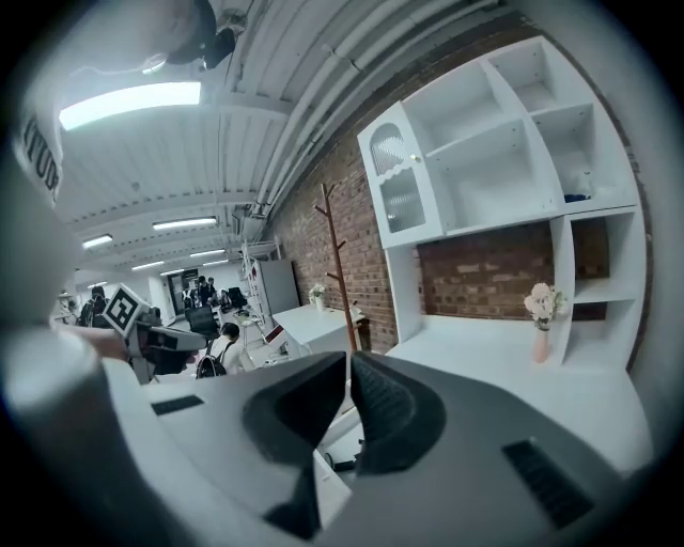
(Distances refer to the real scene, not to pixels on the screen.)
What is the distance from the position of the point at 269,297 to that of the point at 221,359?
126.8 centimetres

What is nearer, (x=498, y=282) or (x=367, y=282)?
(x=498, y=282)

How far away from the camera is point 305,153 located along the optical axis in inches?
56.51

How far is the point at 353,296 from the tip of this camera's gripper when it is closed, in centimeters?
140.5

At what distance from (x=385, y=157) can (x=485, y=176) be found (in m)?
0.460

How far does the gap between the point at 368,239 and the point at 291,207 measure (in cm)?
160.5

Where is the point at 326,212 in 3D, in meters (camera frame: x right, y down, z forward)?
(-0.138, -0.350, 0.900)

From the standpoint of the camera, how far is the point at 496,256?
2.005ft

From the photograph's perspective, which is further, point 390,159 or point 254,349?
point 254,349

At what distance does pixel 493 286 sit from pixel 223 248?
5.405 metres

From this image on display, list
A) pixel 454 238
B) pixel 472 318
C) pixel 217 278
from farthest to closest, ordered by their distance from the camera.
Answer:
pixel 217 278 → pixel 454 238 → pixel 472 318

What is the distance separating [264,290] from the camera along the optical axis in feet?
7.107

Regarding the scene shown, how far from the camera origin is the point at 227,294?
4.196 meters

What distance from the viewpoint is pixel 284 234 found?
2.615 m

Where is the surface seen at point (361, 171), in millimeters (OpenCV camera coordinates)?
(89, -784, 1137)

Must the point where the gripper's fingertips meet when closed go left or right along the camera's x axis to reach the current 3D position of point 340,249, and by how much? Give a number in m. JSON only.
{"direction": "left", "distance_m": 0.086}

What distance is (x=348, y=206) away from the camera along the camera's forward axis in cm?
132.4

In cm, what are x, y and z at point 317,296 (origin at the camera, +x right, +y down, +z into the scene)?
(-35.2, 26.3, 173.4)

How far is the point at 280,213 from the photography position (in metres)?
2.630

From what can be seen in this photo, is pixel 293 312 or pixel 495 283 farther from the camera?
pixel 293 312

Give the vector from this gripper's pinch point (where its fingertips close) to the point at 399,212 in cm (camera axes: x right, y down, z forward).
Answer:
(21.6, -31.2, 54.9)

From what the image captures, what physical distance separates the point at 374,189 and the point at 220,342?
1.632 meters

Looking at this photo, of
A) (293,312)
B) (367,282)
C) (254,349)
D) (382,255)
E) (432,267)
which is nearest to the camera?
(432,267)

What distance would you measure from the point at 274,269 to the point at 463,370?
2.418m

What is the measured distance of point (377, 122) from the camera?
1.983 feet

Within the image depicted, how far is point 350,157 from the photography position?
119.6 centimetres

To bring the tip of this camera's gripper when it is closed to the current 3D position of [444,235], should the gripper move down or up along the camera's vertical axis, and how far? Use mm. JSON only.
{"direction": "up", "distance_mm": 185}
